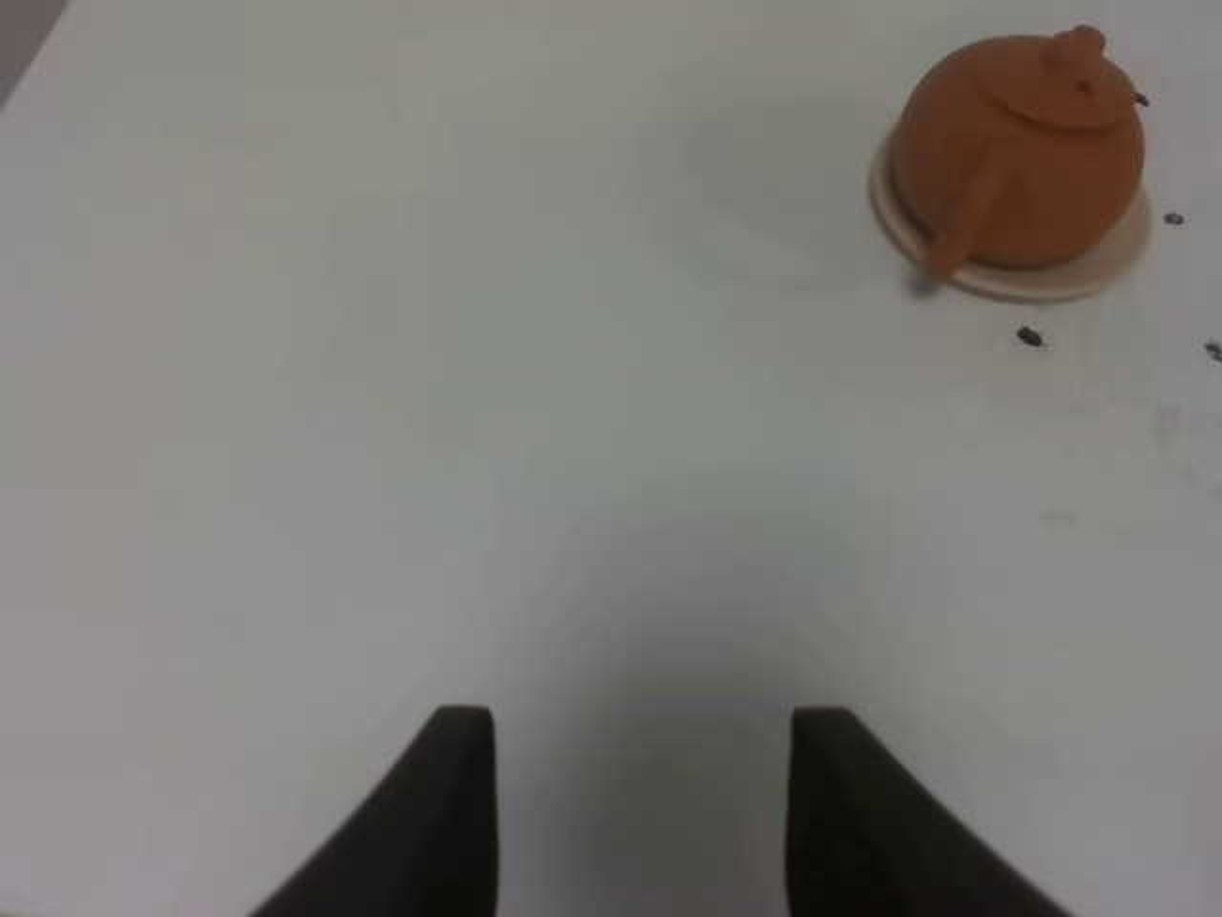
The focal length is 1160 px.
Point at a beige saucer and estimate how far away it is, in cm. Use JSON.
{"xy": [1083, 276], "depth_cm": 45.6}
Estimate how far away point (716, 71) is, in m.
0.538
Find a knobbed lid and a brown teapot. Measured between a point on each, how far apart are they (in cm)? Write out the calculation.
Knobbed lid: pixel (1058, 81), depth: about 41.2 cm
Brown teapot: pixel (1016, 144), depth: about 41.2 cm
Gap in the image plane: about 2.7 cm
Depth gap = 41.2 - 41.2 = 0.0 cm
Distance = sqrt(gap in the image plane^2 + depth gap^2) = sqrt(2.7^2 + 0.0^2) = 2.7 cm
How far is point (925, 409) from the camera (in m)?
0.425
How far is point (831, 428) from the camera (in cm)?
41.7
